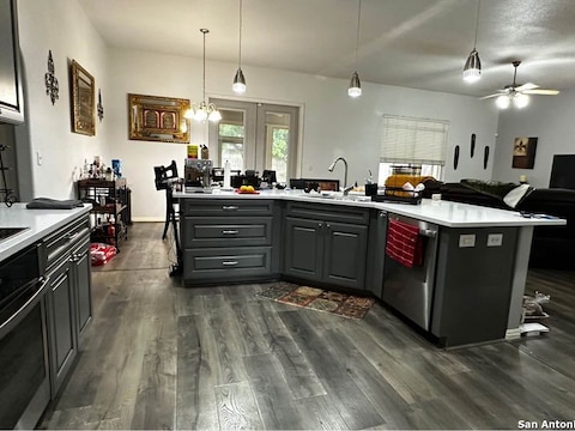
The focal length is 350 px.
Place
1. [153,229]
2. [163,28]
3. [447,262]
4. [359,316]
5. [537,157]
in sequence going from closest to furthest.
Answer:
[447,262], [359,316], [163,28], [153,229], [537,157]

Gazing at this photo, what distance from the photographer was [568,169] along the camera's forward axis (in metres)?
6.68

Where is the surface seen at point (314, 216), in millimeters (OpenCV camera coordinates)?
(258, 5, 3254)

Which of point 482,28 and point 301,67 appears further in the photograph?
point 301,67

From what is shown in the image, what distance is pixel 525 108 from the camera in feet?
25.2

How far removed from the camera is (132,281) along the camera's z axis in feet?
11.4

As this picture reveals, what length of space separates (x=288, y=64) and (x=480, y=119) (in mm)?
5012

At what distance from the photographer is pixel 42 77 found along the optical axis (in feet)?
10.3

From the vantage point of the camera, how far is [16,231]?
4.86 feet

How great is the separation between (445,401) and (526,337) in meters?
1.21

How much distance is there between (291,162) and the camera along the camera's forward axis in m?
7.24

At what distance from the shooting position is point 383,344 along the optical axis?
7.75ft

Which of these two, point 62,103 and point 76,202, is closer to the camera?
point 76,202

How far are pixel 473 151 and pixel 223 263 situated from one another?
738 cm

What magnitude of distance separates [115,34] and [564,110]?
835 cm

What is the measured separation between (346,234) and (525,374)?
5.34 ft

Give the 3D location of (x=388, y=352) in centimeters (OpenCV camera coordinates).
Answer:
(66, 89, 226)

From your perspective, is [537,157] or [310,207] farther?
[537,157]

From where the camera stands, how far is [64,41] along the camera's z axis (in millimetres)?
3743

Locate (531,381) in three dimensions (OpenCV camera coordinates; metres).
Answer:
(1.42, 0.97, 1.97)

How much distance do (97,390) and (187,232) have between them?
1.59 meters

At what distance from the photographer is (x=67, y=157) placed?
386cm

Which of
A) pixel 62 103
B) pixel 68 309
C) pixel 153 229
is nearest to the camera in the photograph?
pixel 68 309
